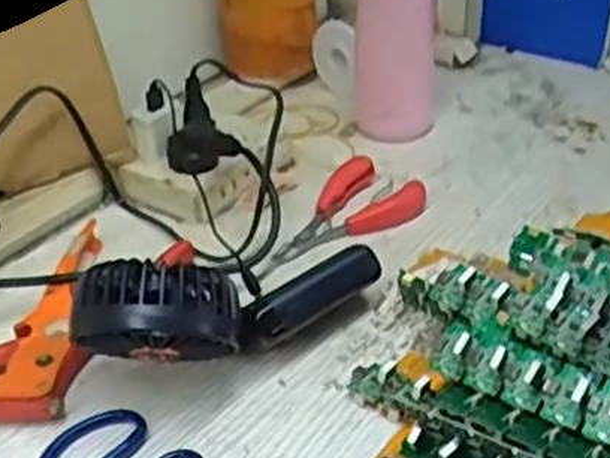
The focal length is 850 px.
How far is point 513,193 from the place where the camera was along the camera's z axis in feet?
1.993

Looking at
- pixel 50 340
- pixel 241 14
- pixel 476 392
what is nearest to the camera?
pixel 476 392

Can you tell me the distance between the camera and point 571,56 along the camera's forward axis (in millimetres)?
773

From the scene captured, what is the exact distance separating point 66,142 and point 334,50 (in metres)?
0.255

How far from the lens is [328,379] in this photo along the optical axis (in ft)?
1.539

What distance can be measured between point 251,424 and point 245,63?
1.254 feet

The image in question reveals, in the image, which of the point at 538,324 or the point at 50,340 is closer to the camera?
the point at 538,324

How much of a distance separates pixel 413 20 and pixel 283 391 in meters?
0.314

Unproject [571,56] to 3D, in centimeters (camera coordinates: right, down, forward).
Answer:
(24.2, -15.6, 77.3)

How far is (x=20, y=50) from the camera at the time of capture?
1.842 ft

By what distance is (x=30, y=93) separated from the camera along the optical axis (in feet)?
1.830

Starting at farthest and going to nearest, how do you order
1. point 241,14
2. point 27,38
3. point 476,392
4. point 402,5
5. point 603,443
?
1. point 241,14
2. point 402,5
3. point 27,38
4. point 476,392
5. point 603,443

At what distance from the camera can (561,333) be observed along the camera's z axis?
0.418 meters

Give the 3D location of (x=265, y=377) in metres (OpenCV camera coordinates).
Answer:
(-0.022, 0.084, 0.476)

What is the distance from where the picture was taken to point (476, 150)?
66.1 cm

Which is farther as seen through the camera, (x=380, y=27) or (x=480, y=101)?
(x=480, y=101)

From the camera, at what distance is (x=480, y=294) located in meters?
0.461

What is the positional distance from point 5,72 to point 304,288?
242 mm

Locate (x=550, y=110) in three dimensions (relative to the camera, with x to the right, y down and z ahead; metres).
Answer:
(0.205, -0.099, 0.709)

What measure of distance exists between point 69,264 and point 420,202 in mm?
239

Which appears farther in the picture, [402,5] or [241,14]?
[241,14]

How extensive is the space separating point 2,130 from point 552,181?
37.6 centimetres

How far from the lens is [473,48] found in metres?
0.782
